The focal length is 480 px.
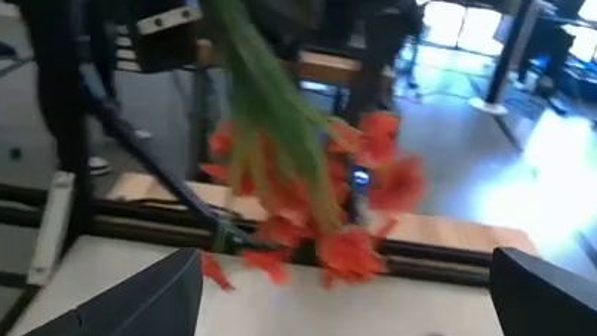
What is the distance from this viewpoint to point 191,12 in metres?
0.311

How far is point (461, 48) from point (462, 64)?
5.77 inches

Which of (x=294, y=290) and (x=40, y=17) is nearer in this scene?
(x=40, y=17)

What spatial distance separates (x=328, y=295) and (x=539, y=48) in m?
4.346

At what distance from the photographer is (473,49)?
4356 millimetres

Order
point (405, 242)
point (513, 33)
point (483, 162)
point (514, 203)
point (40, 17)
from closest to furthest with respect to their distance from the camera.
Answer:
point (40, 17) → point (405, 242) → point (514, 203) → point (483, 162) → point (513, 33)

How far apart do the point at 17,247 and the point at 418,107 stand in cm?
288.1

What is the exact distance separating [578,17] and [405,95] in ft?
5.685

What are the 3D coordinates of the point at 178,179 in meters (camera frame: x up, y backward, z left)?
(-0.017, -0.687, 0.169)

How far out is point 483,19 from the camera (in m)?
4.227

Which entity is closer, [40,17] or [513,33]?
[40,17]

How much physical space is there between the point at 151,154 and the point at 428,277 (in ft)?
1.478

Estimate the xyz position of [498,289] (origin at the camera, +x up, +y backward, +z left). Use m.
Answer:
(-0.027, -0.102, -0.044)

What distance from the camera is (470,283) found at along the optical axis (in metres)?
0.745

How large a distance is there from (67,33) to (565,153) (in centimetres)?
355.2

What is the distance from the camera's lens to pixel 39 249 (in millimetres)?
645

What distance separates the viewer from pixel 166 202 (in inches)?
31.16

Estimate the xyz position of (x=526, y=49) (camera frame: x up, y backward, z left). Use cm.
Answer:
(105.5, -426.5, -203.6)

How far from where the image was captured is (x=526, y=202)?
2.706m

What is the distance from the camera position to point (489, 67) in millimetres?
4250

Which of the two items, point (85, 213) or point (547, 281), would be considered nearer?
point (547, 281)

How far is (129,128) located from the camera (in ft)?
2.129

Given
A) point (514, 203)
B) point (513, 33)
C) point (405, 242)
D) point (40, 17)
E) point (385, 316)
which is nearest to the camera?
point (40, 17)
